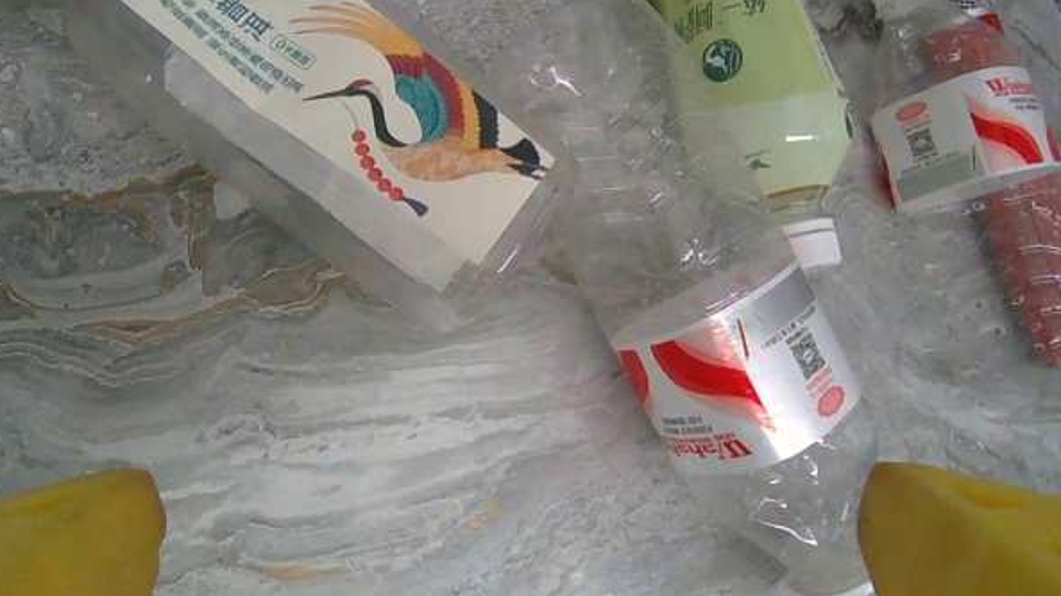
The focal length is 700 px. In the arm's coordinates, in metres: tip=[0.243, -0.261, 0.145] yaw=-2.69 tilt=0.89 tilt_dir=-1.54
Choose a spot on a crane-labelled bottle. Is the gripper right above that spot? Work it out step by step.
Crane-labelled bottle: at (328, 81)
Going straight down, the gripper lands at: (311, 499)
Error right in the picture ≈ -0.016 m (as if seen from straight overhead; perspective puts the point's pixel right of the landing spot)
Error up in the picture ≈ 0.099 m
Picture right, in the arm's axes = (cos(yaw), sin(yaw)) = (cos(-2.69), sin(-2.69)) = (-0.900, -0.436)
Picture up, in the arm's axes = (-sin(yaw), cos(yaw)) = (0.436, -0.900)
Move = error right × picture right + error up × picture up = -0.016 × (-0.900, -0.436) + 0.099 × (0.436, -0.900) = (0.058, -0.082) m
Goal = tip + move = (0.243, -0.261) + (0.058, -0.082) = (0.301, -0.343) m
Distance to move = √(0.058² + (-0.082)²) = 0.100 m
Lined up (within 0.02 m)? 0.100 ≥ 0.02, so no
